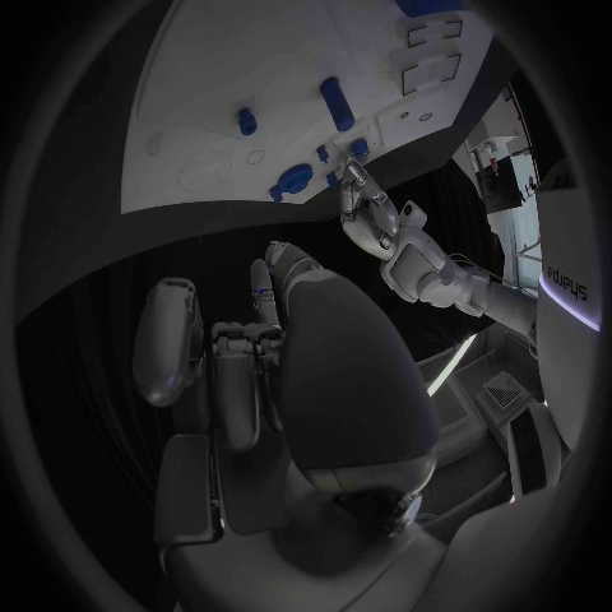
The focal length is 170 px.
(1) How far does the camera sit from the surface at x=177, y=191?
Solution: 15.2 cm
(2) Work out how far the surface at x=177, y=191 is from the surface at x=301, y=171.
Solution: 18.1 cm
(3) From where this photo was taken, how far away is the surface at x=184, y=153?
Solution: 11.1 cm
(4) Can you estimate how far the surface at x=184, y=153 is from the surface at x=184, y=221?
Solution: 13.4 cm
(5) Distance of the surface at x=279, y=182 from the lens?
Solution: 25.5 cm
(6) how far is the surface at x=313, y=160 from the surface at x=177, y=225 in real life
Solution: 23.4 cm
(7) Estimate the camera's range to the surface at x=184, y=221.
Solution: 21.9 cm
